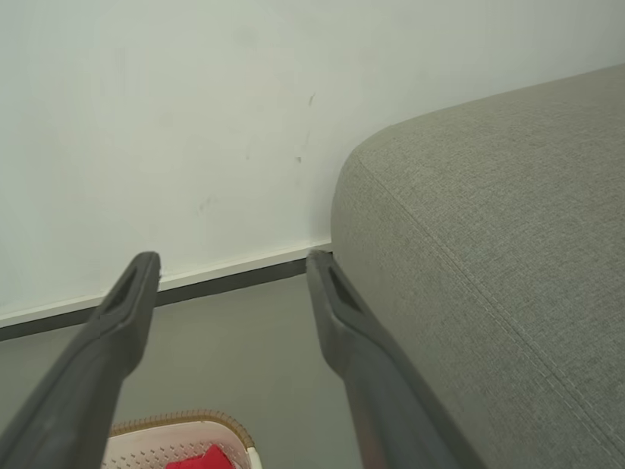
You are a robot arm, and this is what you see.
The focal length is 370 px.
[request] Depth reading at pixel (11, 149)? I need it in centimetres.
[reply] Depth: 51.5 centimeters.
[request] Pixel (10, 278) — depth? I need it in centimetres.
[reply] It's about 62.5 centimeters away.
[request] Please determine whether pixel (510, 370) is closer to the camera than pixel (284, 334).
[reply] Yes
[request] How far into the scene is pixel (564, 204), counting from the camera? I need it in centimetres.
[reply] Estimated at 29.9 centimeters.
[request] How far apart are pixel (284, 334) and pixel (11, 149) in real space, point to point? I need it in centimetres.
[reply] About 55.4 centimeters apart.
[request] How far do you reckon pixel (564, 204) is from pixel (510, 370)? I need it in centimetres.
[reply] It's about 13.4 centimeters.
